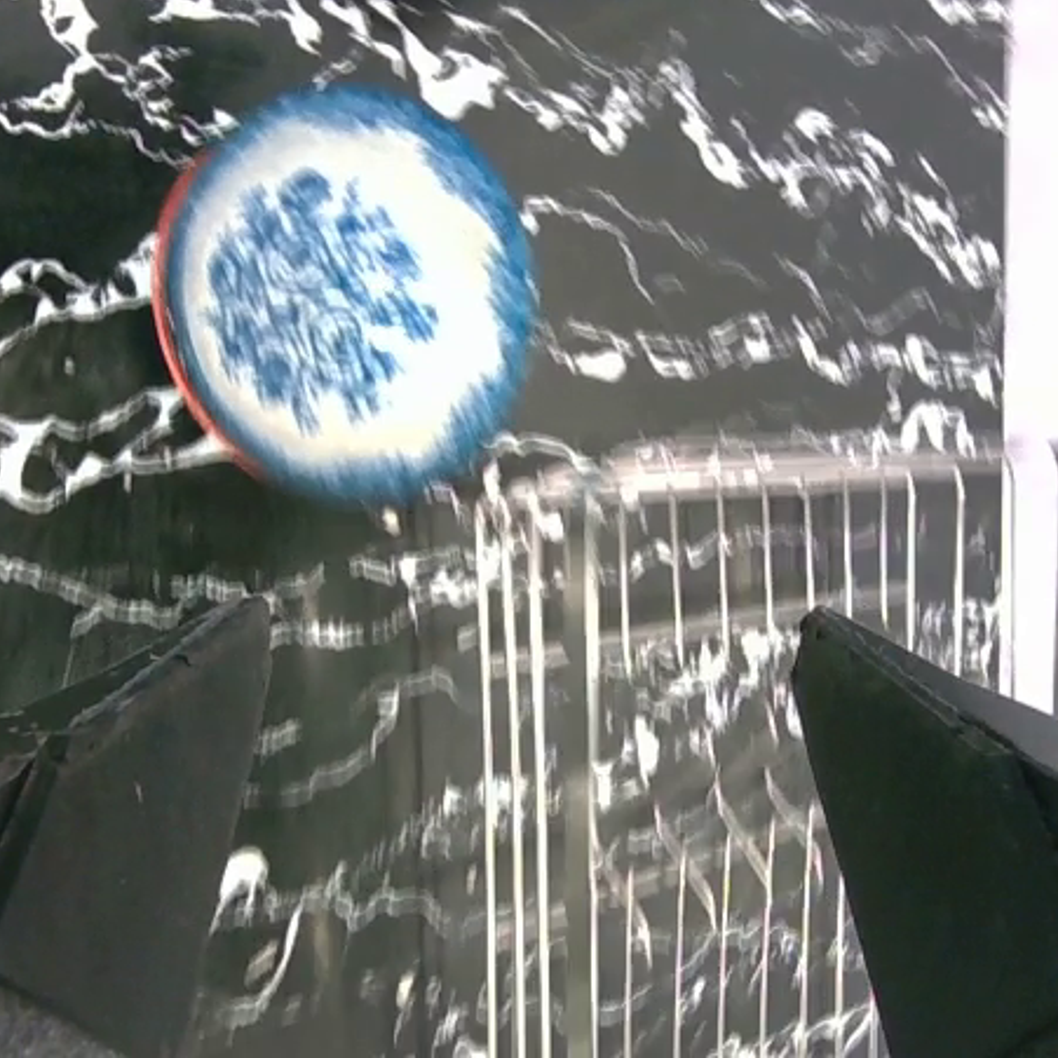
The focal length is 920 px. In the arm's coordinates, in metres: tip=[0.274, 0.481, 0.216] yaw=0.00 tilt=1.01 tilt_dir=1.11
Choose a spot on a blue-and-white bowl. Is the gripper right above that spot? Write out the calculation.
Blue-and-white bowl: pixel (346, 270)
Going straight down, the gripper lands at: (195, 561)
Offset right in the image: about 0.038 m
Offset up in the image: about 0.095 m
Image right, in the arm's axes = (cos(yaw), sin(yaw)) = (cos(0.00), sin(0.00)) = (1.000, 0.000)
Image up, in the arm's axes = (-sin(yaw), cos(yaw)) = (0.000, 1.000)
Move = offset right * image right + offset up * image up = 0.038 * (1.000, 0.000) + 0.095 * (0.000, 1.000) = (0.038, 0.095) m
Goal = tip + move = (0.274, 0.481) + (0.038, 0.095) = (0.312, 0.576) m
Length of the move = sqrt(0.038^2 + 0.095^2) = 0.102 m
Lined up (within 0.02 m)? 0.102 >= 0.02, so no
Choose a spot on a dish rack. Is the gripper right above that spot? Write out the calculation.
Dish rack: pixel (662, 887)
Going straight down, the gripper lands at: (195, 561)
Offset right in the image: about 0.219 m
Offset up in the image: about -0.170 m
Image right, in the arm's axes = (cos(yaw), sin(yaw)) = (cos(0.00), sin(0.00)) = (1.000, 0.000)
Image up, in the arm's axes = (-sin(yaw), cos(yaw)) = (0.000, 1.000)
Move = offset right * image right + offset up * image up = 0.219 * (1.000, 0.000) + (-0.170) * (0.000, 1.000) = (0.219, -0.170) m
Goal = tip + move = (0.274, 0.481) + (0.219, -0.170) = (0.493, 0.311) m
Length of the move = sqrt(0.219^2 + (-0.170)^2) = 0.277 m
Lined up (within 0.02 m)? 0.277 >= 0.02, so no
